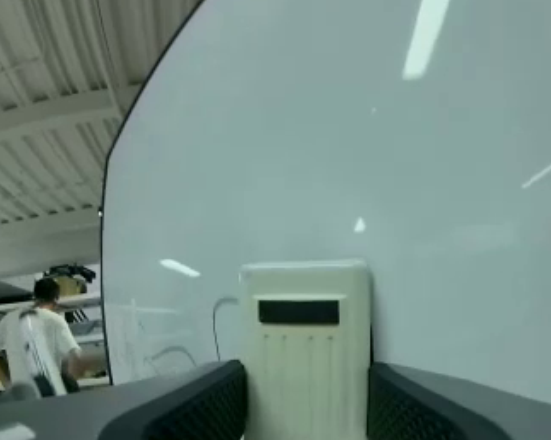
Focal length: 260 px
Input: Tell me if the board at 536,115 is beyond 5 centimetres from the camera. Reply YES or NO.
Output: YES
Input: Tell me if the eraser at 306,384 is beyond 5 centimetres from the camera. Reply YES or NO.
Output: YES
Input: Tell me if the surface at 509,135 is beyond 17 centimetres from the camera. Reply YES or NO.
Output: NO
